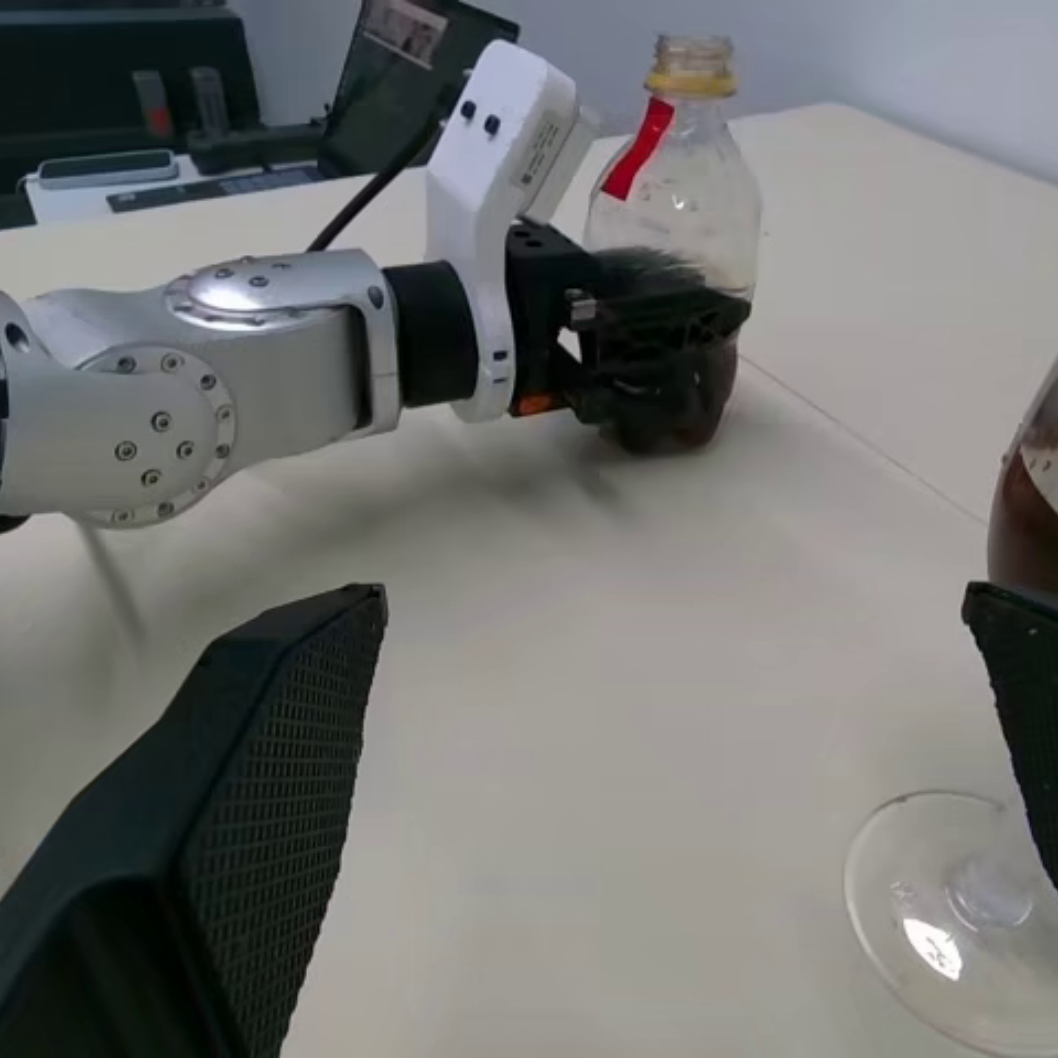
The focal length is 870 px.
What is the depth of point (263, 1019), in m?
0.07
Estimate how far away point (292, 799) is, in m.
0.07
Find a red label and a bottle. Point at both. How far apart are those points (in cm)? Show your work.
Red label: at (660, 111), depth ~ 31.3 cm
Bottle: at (675, 197), depth ~ 31.9 cm
Difference in the image plane ~ 3.0 cm
Depth difference = 31.9 - 31.3 = 0.6 cm
Distance = sqrt(difference in the image plane**2 + depth difference**2) = sqrt(3.0**2 + 0.6**2) = 3.1 cm
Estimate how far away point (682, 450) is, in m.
0.38
